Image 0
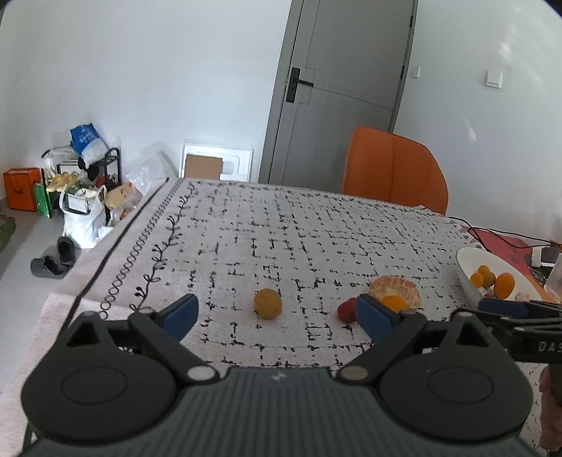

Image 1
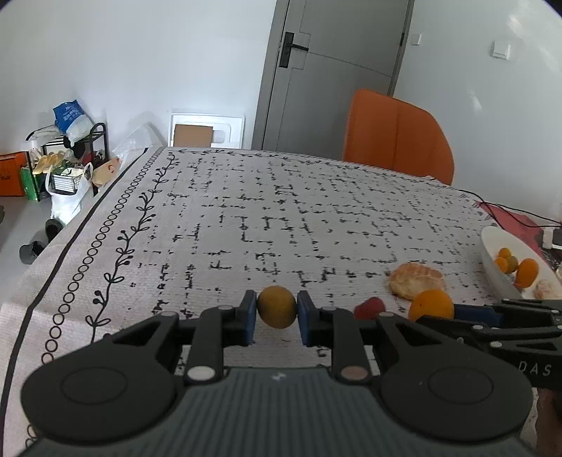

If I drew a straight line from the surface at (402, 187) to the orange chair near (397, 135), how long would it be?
43.2 cm
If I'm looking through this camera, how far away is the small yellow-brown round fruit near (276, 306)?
13.1 cm
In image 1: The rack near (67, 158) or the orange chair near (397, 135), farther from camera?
the rack
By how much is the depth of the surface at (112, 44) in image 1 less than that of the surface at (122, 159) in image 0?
52.0 cm
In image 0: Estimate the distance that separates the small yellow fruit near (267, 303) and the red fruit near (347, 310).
7.8 cm
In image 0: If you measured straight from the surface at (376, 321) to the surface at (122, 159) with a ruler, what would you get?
193.5 cm
